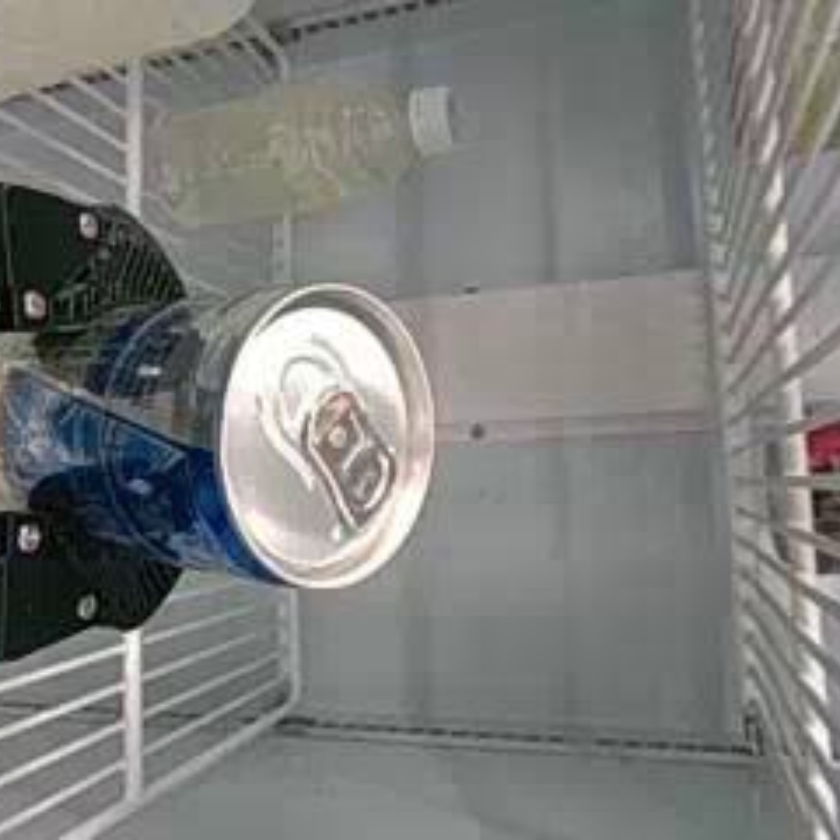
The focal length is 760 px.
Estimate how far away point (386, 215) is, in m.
0.53
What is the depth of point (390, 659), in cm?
50.5
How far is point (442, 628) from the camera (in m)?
0.50
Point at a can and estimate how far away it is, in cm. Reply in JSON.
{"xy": [222, 428], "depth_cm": 11.9}
